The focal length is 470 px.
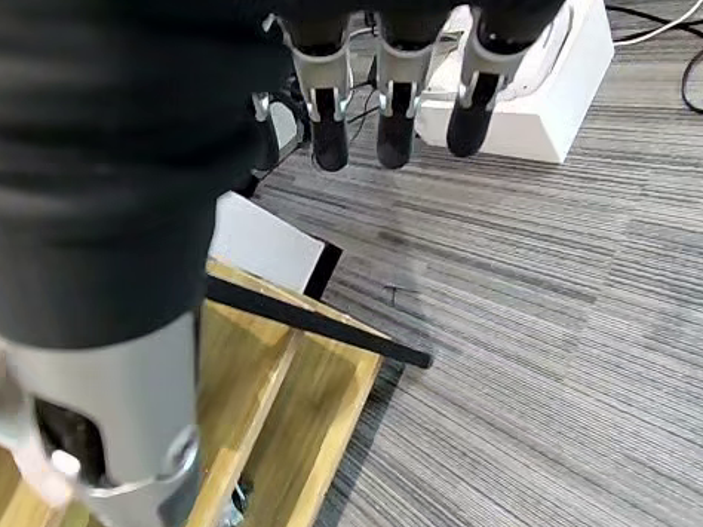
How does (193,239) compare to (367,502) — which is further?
(367,502)

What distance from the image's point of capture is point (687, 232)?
60.5 centimetres

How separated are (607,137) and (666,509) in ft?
1.557

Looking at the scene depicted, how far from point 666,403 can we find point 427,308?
0.318m

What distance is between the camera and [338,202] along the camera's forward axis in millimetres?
958

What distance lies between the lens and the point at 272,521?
658 mm

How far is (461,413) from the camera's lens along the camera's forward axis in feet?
2.222

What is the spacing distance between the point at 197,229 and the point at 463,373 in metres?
0.681

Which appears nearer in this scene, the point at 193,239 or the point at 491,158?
the point at 193,239

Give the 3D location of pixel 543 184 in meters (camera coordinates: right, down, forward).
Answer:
(0.288, -0.119, 0.729)

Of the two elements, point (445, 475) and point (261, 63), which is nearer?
point (261, 63)

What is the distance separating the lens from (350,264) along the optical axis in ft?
2.899

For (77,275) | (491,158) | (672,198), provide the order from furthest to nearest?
(491,158) > (672,198) > (77,275)

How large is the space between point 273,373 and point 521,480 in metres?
0.344

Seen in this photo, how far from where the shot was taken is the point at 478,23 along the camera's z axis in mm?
110

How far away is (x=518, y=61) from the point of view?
0.135 meters

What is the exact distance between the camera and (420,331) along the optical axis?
2.483 ft

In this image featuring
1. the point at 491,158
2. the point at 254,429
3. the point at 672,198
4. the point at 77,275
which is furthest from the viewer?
the point at 491,158

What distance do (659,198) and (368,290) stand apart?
436mm

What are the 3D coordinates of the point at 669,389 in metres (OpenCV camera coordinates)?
(0.356, 0.142, 0.562)

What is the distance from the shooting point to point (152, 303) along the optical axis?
58 millimetres

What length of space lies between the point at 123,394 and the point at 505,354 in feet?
2.191

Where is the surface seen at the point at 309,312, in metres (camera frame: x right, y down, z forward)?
(-0.044, 0.052, 0.492)
